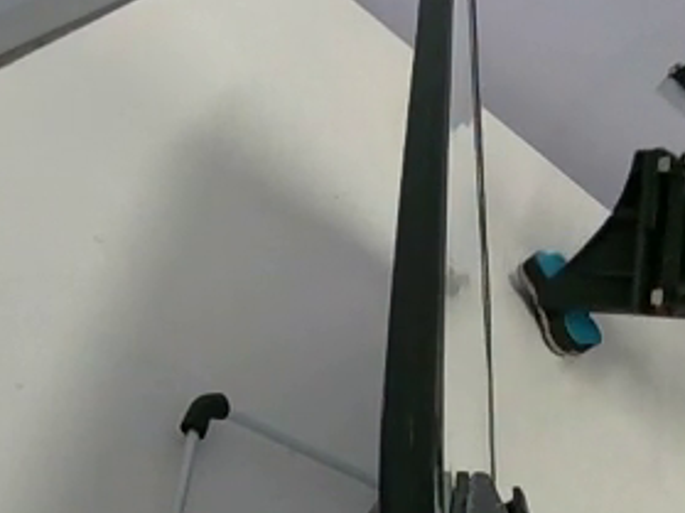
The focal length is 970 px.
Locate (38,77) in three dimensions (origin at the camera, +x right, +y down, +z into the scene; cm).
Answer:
(-14.8, -8.6, 51.7)

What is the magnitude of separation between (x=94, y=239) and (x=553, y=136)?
0.53 metres

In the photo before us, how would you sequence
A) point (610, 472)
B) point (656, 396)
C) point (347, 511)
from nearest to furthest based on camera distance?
point (347, 511) < point (610, 472) < point (656, 396)

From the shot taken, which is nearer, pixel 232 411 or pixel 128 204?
pixel 232 411

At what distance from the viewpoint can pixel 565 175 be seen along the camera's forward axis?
83.6 cm

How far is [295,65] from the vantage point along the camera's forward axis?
68.2 centimetres

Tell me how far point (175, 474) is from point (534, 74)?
0.59m

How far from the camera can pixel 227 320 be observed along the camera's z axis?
1.529 ft

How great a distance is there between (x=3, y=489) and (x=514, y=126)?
64.1 centimetres

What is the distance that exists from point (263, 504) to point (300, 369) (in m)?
0.09

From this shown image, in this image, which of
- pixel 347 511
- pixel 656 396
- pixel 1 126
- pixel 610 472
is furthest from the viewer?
pixel 656 396

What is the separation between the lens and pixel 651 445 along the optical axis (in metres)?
0.61

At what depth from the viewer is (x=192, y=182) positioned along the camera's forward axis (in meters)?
0.53

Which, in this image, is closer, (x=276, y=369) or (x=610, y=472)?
(x=276, y=369)

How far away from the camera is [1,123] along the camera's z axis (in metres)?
0.47

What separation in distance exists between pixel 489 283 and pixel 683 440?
0.579 ft

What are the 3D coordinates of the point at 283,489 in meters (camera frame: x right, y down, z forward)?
(-0.025, 0.099, 0.408)

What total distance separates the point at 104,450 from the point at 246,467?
0.197 feet

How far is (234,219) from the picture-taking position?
524 millimetres

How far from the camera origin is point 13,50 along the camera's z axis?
537 mm

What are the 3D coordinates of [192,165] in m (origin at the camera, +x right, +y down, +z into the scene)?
(-0.077, -0.046, 0.537)

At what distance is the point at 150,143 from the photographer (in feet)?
1.74

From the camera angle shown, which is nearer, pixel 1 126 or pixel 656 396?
pixel 1 126
